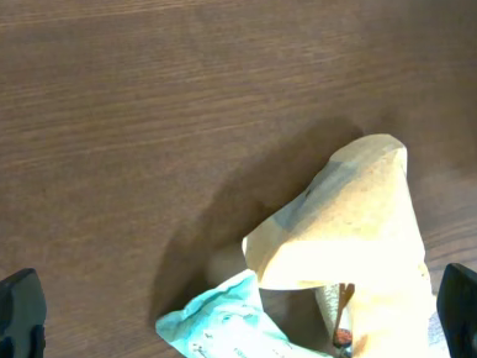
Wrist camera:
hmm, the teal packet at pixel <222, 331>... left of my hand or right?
left
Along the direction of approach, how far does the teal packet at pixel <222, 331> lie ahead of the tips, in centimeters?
11.0 cm
